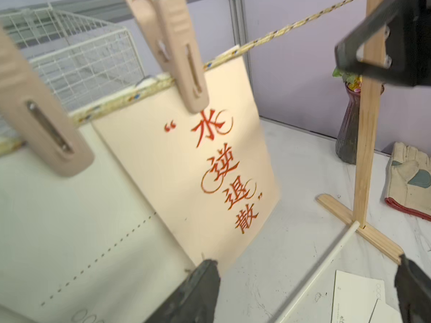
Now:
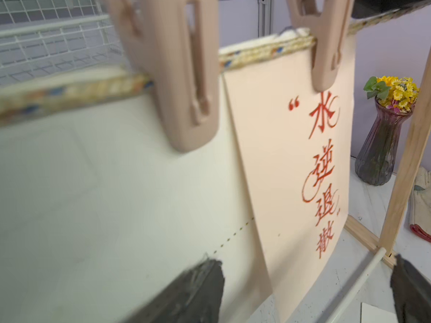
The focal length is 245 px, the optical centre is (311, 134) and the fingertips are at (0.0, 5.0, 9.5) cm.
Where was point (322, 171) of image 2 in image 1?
[222, 168]
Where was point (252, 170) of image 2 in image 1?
[140, 179]
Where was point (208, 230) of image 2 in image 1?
[109, 225]
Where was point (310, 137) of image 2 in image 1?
[197, 146]
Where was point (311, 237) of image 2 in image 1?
[225, 218]
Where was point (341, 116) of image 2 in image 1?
[237, 123]
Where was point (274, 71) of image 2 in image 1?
[138, 110]
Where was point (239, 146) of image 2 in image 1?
[122, 164]
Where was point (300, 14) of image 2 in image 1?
[163, 61]
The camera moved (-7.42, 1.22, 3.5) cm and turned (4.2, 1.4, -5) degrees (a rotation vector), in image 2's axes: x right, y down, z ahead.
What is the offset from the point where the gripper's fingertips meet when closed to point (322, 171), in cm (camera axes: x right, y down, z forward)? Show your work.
Same point in image 1: (222, 168)
Lens distortion: small
Without the rotation = (222, 168) rotated by (-4.2, -1.4, 5) degrees = (211, 179)
Disparity in x = 211 - 322 = -111 px
Pixels from centre = 211 - 311 = -100 px
Depth = (focal length * move right - pixels from centre * move ahead) / disparity = (245 * (-7.42) - (-100) * 3.5) / (-111) = (-1817.9 - (-350)) / (-111) = -1467.9 / (-111) = 13.2 cm
Right of the camera ≈ 0.6 cm
Down from the camera ≈ 1.8 cm
From the fingertips = (right, down, depth) - fingertips = (0.6, 1.8, 13.2) - (0.0, 5.0, 9.5) = (0.6, -3.2, 3.7) cm
Between the fingers? no
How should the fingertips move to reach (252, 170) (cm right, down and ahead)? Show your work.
Same point in image 1: (140, 179)
Lens distortion: small
Without the rotation = (140, 179) rotated by (-4.2, -1.4, 5) degrees = (124, 183)
Disparity in x = 124 - 252 = -128 px
Pixels from centre = 124 - 311 = -187 px
Depth = (focal length * move right - pixels from centre * move ahead) / disparity = (245 * (-7.42) - (-187) * 3.5) / (-128) = (-1817.9 - (-654.5)) / (-128) = -1163.4 / (-128) = 9.1 cm
Right of the camera = (x - centre x) * depth / focal length = (252 - 311) * 9.1 / 245 = -2.2 cm
Down from the camera = (y - centre y) * depth / focal length = (170 - 134) * 9.1 / 245 = 1.3 cm
From the fingertips = (right, down, depth) - fingertips = (-2.2, 1.3, 9.1) - (0.0, 5.0, 9.5) = (-2.2, -3.7, -0.4) cm
Between the fingers? no
